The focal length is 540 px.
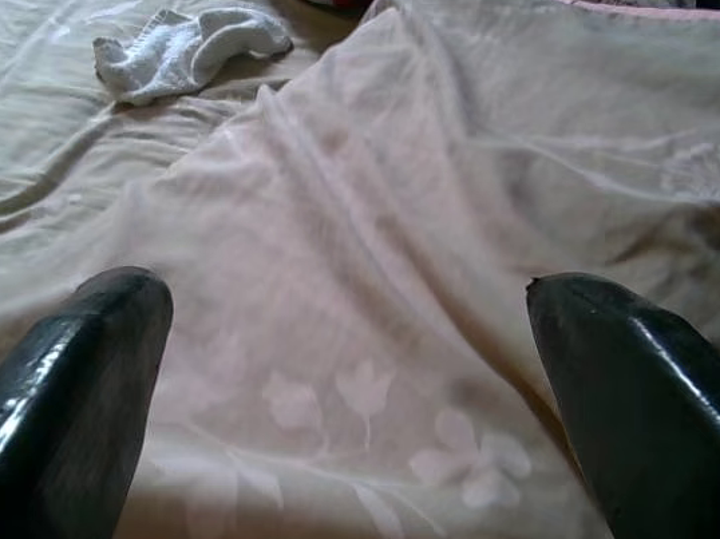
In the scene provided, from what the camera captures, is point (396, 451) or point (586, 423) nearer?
point (586, 423)

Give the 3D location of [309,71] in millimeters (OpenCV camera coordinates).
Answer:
(-38, -151, 406)

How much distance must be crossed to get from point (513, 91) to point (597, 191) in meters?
0.11

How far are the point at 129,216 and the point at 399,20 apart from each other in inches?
10.71

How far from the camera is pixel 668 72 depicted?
347 mm

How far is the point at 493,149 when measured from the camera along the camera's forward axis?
30.5cm

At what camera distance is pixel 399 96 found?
1.176 feet

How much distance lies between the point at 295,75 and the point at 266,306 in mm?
400

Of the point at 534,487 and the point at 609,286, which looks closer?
the point at 609,286

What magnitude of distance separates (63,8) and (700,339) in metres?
0.83

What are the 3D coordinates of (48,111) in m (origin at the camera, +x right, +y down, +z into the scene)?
(-0.333, -0.169, 0.562)

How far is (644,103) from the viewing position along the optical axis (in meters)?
0.33

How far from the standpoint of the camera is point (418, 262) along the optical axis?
252mm

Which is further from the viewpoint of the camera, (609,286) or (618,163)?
(618,163)

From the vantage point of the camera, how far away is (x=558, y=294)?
0.10 metres

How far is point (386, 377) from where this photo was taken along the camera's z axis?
0.714ft

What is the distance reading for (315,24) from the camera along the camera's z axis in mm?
624

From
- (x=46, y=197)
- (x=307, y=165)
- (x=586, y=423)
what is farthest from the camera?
(x=46, y=197)

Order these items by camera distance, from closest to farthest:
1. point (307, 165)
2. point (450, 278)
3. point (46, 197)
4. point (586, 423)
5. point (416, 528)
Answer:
point (586, 423) → point (416, 528) → point (450, 278) → point (307, 165) → point (46, 197)

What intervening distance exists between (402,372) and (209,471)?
8.2 centimetres

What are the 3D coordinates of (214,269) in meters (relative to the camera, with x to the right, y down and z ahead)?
(-0.073, 0.000, 0.269)

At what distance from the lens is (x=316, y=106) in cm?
35.9

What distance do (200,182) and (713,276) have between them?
0.27 metres
